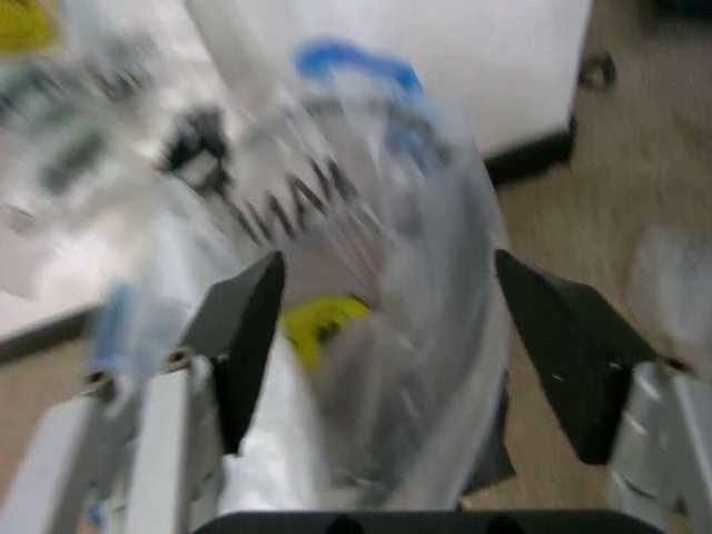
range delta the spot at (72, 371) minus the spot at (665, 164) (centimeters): 12
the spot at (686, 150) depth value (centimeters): 44
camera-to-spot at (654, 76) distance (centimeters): 50
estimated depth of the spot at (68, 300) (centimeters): 57
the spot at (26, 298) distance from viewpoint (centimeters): 55
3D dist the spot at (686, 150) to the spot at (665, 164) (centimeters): 3
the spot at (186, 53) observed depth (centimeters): 29
